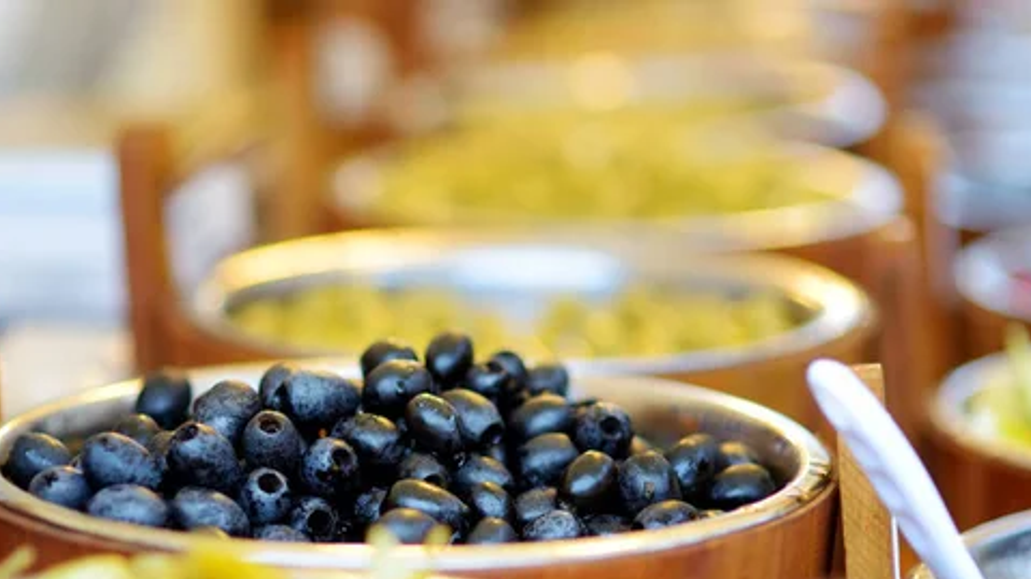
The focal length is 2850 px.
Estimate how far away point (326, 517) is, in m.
0.83
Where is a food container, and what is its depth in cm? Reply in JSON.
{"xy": [605, 571], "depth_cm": 78.0}
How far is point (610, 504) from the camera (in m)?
0.86
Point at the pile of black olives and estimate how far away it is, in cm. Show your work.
Location: (392, 457)
Endpoints: (11, 450), (767, 470)
Size in pixels = √((767 - 11)² + (470 - 450)²) = 756 px
Actual size ≈ 22.7 cm
Distance from the camera = focal length × actual size / size in pixels = 2850 × 22.7 / 756 = 85.6 cm
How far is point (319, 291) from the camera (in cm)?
131.0
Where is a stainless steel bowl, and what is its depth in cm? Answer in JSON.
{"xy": [633, 394], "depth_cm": 96.4}
